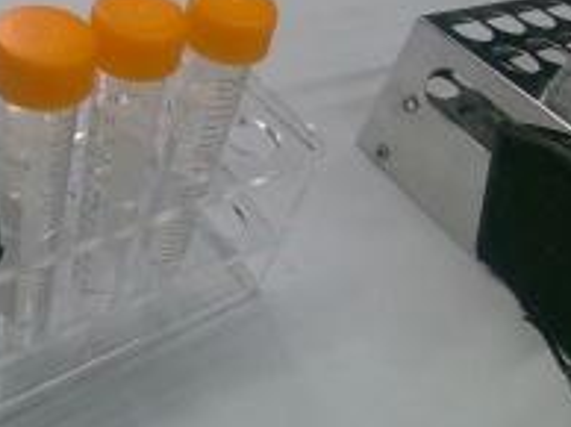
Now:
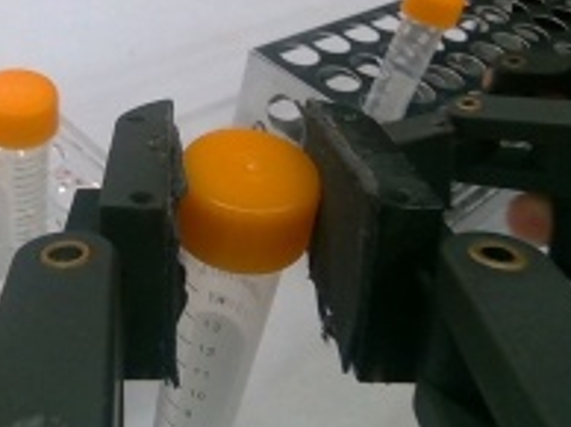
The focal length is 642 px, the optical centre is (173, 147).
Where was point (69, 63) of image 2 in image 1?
hidden
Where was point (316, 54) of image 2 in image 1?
[490, 32]
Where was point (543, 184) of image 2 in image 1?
moved
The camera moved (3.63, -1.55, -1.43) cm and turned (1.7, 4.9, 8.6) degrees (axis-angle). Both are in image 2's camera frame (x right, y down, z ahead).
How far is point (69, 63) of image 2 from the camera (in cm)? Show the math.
Match in image 1: hidden, so can't triangulate
Depth ≈ 39.9 cm
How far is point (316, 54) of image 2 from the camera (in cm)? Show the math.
Match in image 1: (490, 32)
Lens distortion: small
Without the rotation = (490, 32) rotated by (-1.7, -4.9, -8.6) degrees = (405, 15)
Shift in x = 405 − 316 = 89 px
Pixels from centre = 405 − 173 = 232 px
Depth = (focal length × move right − pixels from centre × move ahead) / shift = (642 × 3.63 − 232 × (-1.43)) / 89 = (2330.46 − (-331.76)) / 89 = 2662.22 / 89 = 29.9 cm
